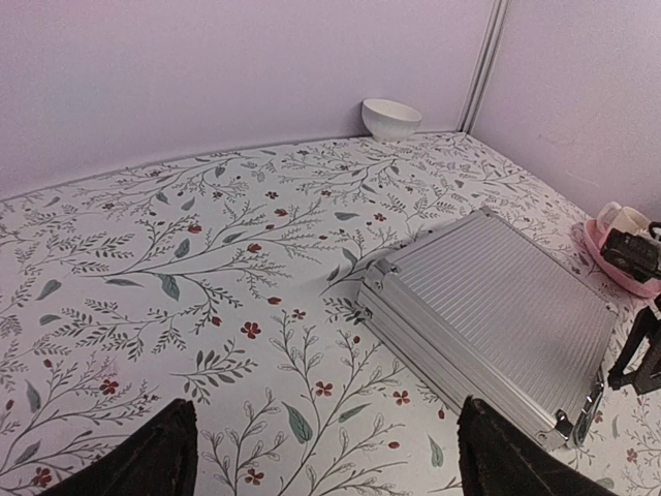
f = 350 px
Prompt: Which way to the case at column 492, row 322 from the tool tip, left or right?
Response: Right.

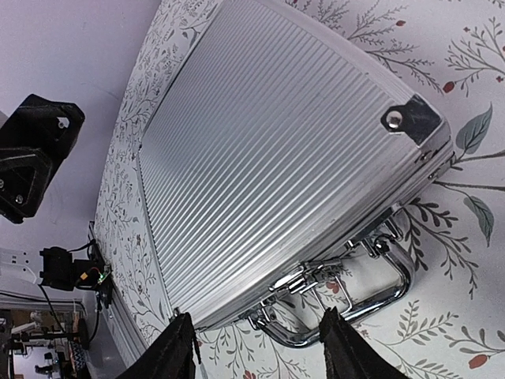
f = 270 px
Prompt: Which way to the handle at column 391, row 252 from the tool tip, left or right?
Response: Right.

